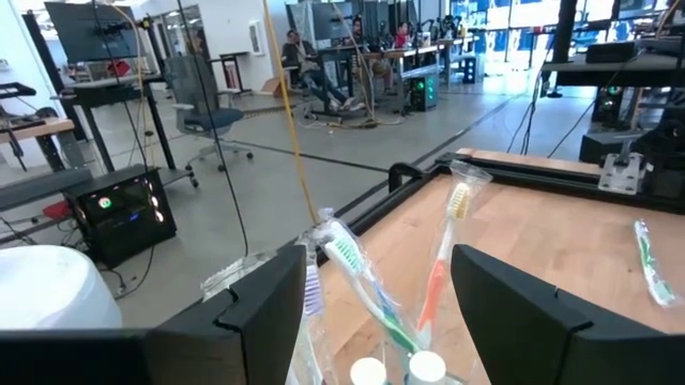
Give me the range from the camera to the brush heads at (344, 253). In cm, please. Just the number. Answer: 22
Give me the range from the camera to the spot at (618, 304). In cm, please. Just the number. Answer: 37
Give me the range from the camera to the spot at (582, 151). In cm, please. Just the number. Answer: 280
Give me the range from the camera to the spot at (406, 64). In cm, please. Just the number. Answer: 485
